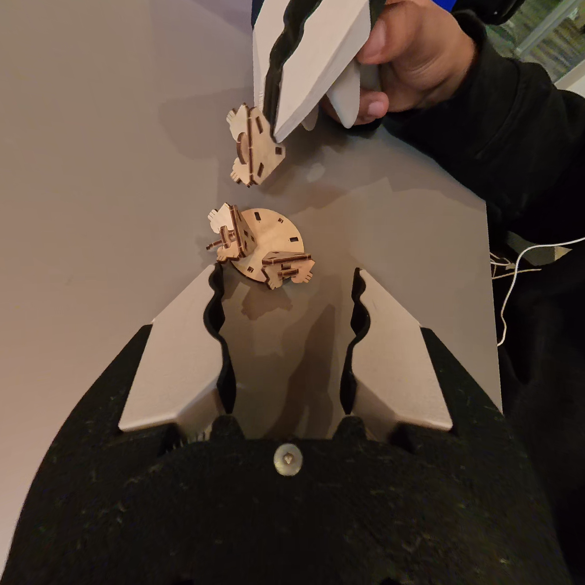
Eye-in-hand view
Query: Depth reading at point (x=394, y=185) in millimetres?
Result: ~229 mm.
Query: how far is it the grey table located at (x=95, y=189) to the round wooden disc located at (x=272, y=237)
Give it in millimetres.
Result: ~103 mm.
Query: For the log: distance between point (x=141, y=280) and point (x=394, y=185) in millimetres?
Result: ~222 mm.
Query: Is the grey table located at (x=95, y=189) farther from the camera than point (x=265, y=182), or is it the other way around?
Result: Point (x=265, y=182).
